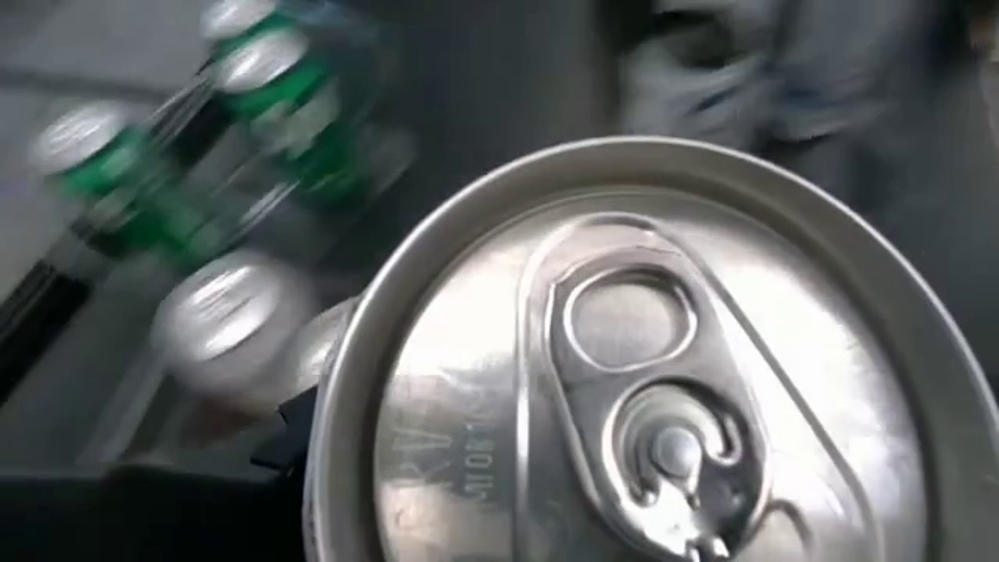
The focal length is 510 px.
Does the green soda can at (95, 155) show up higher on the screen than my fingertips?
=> yes
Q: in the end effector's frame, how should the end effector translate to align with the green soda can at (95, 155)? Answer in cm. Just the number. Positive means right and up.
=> (-28.3, +2.3)
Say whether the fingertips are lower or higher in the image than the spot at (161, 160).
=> lower
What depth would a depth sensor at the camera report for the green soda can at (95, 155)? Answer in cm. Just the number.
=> 33.3
